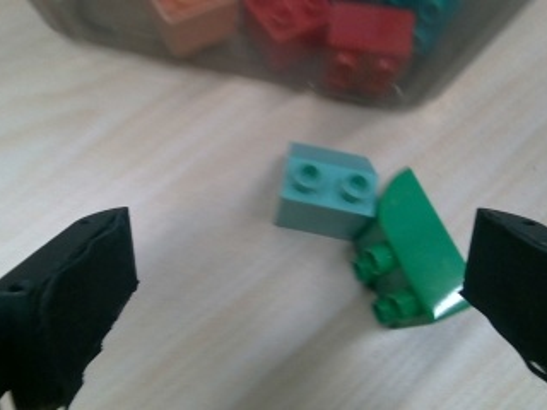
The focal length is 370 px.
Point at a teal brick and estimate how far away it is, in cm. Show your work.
Position in the image: (329, 190)
Endpoints: (282, 183), (375, 202)
Apparent span = √((375 - 282)² + (202 - 183)²) = 95 px
Actual span ≈ 3.2 cm
Distance = focal length · actual span / apparent span = 370 · 3.2 / 95 = 12.5 cm
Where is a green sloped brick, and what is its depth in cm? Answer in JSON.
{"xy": [409, 251], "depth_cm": 11.6}
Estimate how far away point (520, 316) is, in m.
0.076
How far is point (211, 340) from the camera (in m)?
0.133
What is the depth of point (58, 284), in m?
0.063
